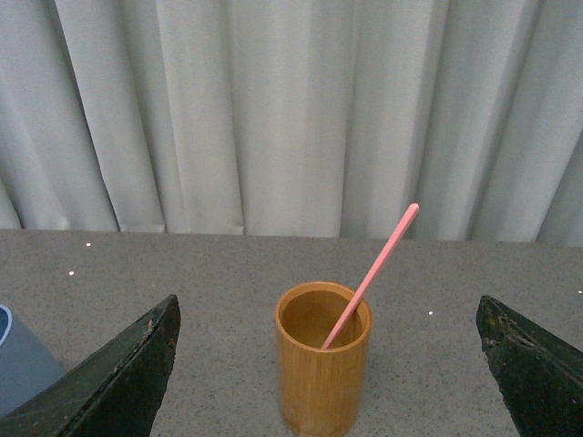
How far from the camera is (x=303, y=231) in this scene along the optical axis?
0.635m

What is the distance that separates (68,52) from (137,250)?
0.308m

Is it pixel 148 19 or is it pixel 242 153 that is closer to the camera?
pixel 148 19

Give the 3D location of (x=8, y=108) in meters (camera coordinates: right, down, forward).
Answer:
(-0.431, -0.174, 0.547)

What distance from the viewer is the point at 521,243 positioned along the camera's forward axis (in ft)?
2.043

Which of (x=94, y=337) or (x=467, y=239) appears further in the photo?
(x=467, y=239)

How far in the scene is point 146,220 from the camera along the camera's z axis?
636mm

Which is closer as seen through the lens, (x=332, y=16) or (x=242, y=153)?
(x=332, y=16)

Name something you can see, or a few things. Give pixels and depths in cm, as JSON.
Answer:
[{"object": "pale pleated curtain", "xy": [274, 108], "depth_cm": 53.9}, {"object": "orange-brown wooden holder", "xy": [322, 370], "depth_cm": 28.4}]

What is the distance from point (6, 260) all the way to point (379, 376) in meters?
0.590

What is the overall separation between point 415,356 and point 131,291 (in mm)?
389

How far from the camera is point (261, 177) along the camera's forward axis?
0.606 metres

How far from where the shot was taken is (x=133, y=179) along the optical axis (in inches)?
23.11

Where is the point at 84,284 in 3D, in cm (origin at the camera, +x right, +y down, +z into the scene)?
(-30.4, 9.0, 52.7)

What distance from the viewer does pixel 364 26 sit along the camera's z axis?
504 millimetres

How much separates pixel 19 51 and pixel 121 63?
0.136 metres

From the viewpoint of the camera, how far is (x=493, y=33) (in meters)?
0.492

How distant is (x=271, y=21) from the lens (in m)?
0.479
